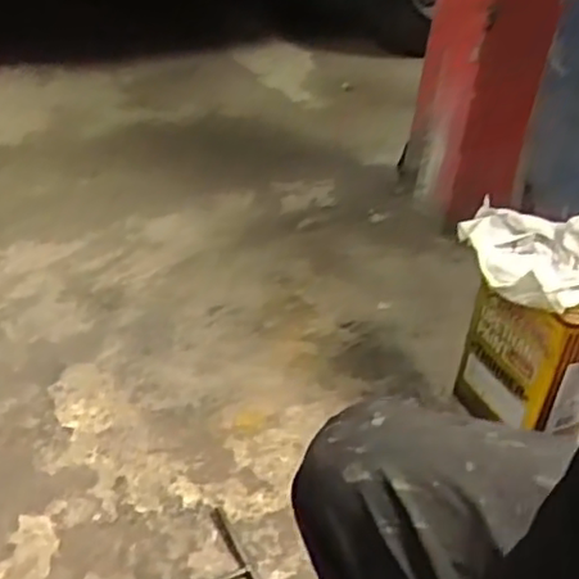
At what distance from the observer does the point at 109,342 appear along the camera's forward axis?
1128mm

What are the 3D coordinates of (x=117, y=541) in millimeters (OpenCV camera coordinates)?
(-199, 292, 874)

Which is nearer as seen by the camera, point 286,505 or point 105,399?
point 286,505

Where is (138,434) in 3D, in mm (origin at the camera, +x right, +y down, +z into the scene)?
(-199, 191, 994)

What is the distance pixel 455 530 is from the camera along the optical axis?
49.4cm

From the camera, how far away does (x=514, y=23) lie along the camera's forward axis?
1035 millimetres

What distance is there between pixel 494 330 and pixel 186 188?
0.82 m

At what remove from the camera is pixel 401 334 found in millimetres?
1142

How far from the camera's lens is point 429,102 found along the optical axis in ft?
4.24

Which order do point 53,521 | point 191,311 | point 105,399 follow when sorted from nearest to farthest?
point 53,521
point 105,399
point 191,311

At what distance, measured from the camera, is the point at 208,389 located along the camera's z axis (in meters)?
1.05

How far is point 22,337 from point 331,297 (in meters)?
0.48

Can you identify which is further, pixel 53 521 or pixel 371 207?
pixel 371 207

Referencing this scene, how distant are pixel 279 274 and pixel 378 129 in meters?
0.53

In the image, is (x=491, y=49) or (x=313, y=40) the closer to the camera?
(x=491, y=49)

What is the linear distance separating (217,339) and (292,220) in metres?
0.40

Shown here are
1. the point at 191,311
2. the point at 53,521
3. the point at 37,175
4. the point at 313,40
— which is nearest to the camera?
the point at 53,521

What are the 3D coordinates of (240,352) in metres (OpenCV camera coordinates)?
(-0.072, 0.092, 1.111)

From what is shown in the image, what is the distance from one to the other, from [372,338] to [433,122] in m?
0.40

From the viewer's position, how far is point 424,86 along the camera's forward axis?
1306 mm

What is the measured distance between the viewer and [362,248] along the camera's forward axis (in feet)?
4.26

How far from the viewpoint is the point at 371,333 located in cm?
114.3

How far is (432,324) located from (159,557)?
0.54 meters
